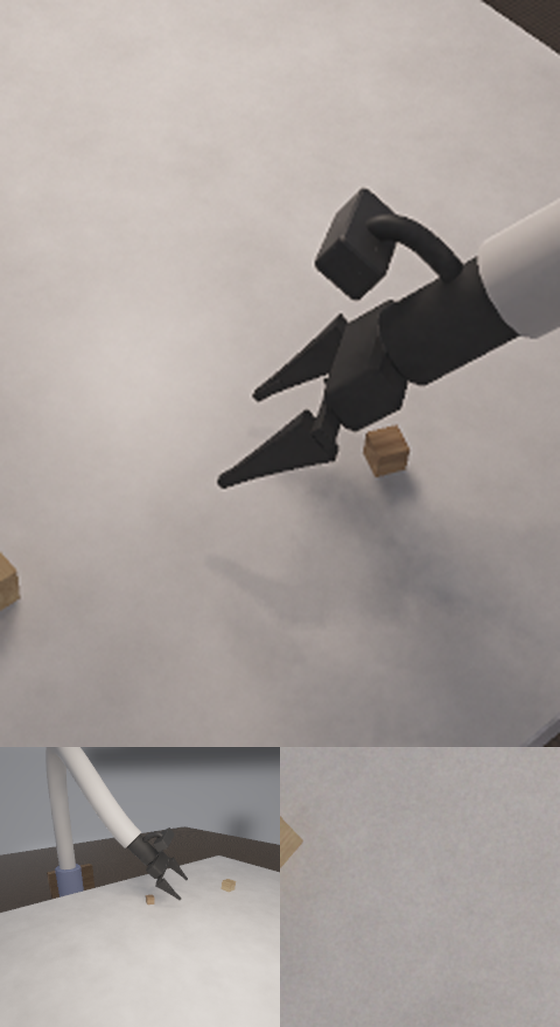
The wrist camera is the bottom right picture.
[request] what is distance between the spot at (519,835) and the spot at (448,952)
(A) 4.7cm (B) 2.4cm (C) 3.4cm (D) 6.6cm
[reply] A
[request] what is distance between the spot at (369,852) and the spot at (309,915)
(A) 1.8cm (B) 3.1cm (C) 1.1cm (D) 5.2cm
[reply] B
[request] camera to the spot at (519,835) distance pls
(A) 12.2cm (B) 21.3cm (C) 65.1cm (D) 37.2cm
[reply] B
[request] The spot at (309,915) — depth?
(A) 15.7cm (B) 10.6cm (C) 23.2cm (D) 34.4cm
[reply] C
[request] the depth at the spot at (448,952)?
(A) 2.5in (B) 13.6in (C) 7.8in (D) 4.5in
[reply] C
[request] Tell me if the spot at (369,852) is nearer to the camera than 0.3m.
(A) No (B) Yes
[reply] B
